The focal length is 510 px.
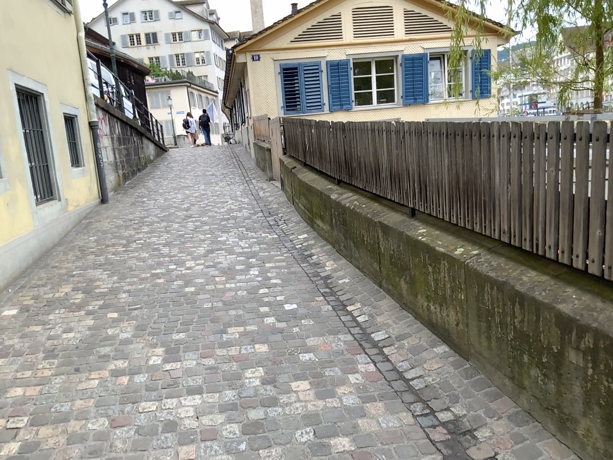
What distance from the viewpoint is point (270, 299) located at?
3.92 metres

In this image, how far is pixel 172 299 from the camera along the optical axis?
3.98 m

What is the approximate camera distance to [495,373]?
2.51 meters

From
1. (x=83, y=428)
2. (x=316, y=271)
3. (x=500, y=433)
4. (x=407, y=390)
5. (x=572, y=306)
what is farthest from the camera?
(x=316, y=271)

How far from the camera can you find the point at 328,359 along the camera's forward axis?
9.75ft

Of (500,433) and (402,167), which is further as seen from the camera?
(402,167)

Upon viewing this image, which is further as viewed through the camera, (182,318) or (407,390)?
(182,318)

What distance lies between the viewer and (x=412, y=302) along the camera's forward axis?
132 inches

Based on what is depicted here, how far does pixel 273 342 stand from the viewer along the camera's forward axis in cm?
321

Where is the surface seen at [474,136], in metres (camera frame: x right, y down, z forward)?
(0.89, -0.48, 2.63)

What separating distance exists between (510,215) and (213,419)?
172 cm

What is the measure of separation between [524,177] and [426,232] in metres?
0.91

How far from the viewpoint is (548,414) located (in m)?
2.17

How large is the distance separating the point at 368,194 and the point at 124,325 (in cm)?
218

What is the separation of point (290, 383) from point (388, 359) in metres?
0.60

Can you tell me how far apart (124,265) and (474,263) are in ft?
11.5

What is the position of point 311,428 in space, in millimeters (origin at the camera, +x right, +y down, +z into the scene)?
(46, 912, 2340)

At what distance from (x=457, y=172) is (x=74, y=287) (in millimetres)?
3295

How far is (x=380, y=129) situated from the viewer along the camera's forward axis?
12.8ft

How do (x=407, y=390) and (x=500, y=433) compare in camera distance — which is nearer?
(x=500, y=433)

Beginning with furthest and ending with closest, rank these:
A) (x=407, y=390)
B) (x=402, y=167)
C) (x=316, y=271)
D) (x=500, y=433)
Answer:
(x=316, y=271) → (x=402, y=167) → (x=407, y=390) → (x=500, y=433)

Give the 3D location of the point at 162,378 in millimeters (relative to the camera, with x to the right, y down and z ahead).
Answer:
(-765, 820, 2816)

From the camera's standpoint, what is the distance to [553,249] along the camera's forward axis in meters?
2.15
